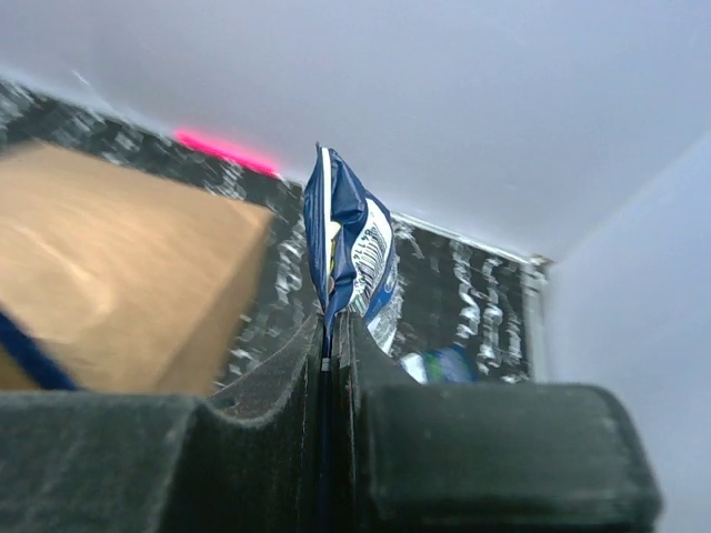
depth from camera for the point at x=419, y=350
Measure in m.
Roughly 0.588 metres from the viewpoint.

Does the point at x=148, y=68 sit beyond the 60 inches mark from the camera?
No.

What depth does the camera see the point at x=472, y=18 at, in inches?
It's roughly 20.0 inches from the lens.

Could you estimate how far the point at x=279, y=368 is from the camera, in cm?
Close to 9.3 centimetres.

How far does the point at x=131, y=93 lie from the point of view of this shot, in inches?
25.5 inches or so.

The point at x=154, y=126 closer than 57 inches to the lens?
Yes.

